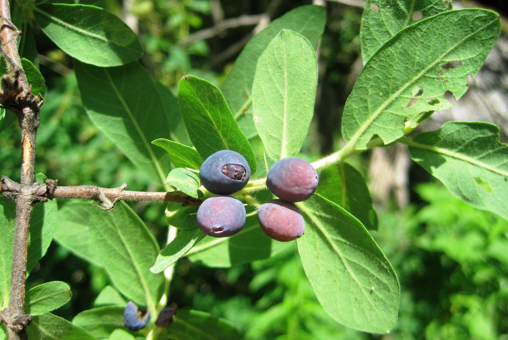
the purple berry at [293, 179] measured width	0.008 m
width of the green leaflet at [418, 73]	0.019 m
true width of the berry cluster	0.020 m
